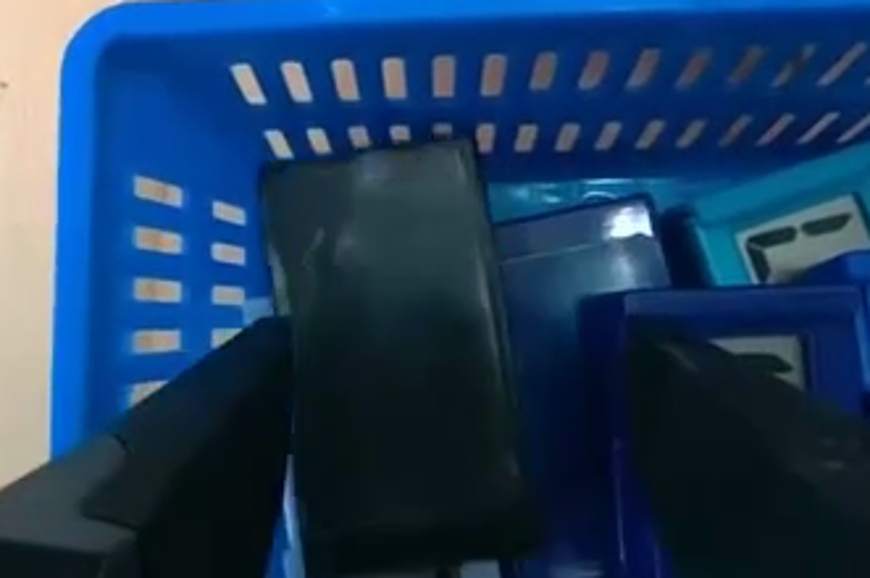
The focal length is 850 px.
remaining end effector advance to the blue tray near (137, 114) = 0.9 centimeters
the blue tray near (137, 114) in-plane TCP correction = left by 4.2 centimeters, up by 2.9 centimeters
